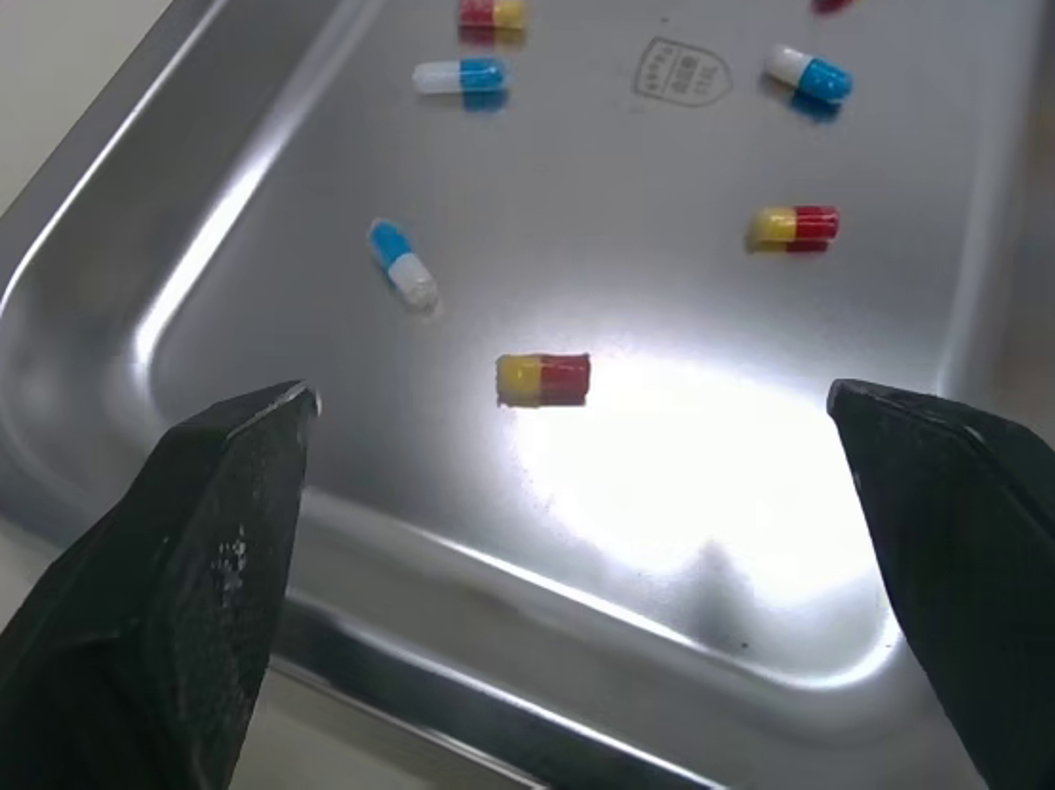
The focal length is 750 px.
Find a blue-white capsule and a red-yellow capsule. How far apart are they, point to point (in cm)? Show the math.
Blue-white capsule: at (404, 259), depth ≈ 15.6 cm
Red-yellow capsule: at (541, 377), depth ≈ 14.6 cm
Offset in the image plane ≈ 3.7 cm
Depth offset = 15.6 - 14.6 = 1.0 cm
Straight-line distance = √(offset in the image plane² + depth offset²) = √(3.7² + 1.0²) = 3.8 cm
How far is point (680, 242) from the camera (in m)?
0.163
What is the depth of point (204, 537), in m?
0.065
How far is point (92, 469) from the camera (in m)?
0.131
